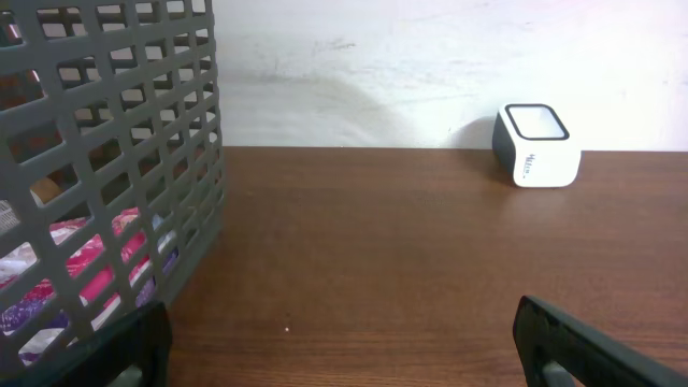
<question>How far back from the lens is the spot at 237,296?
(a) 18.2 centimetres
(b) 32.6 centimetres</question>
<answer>b</answer>
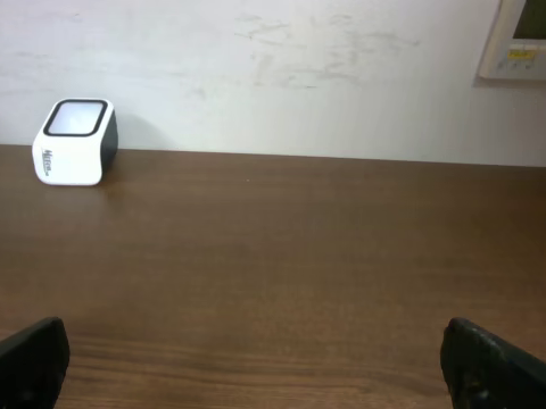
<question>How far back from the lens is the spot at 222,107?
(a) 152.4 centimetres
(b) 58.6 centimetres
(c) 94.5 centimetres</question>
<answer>b</answer>
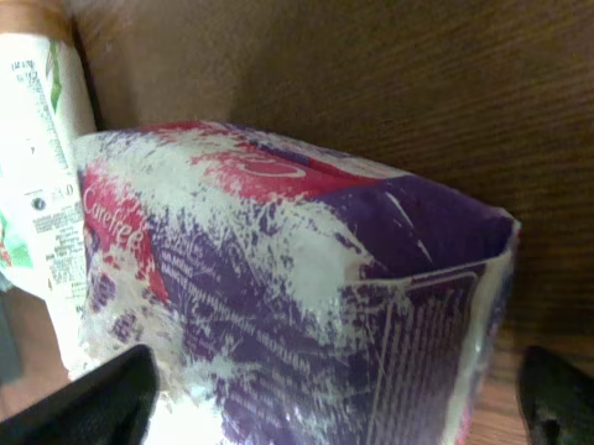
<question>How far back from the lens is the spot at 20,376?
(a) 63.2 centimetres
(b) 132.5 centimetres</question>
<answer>a</answer>
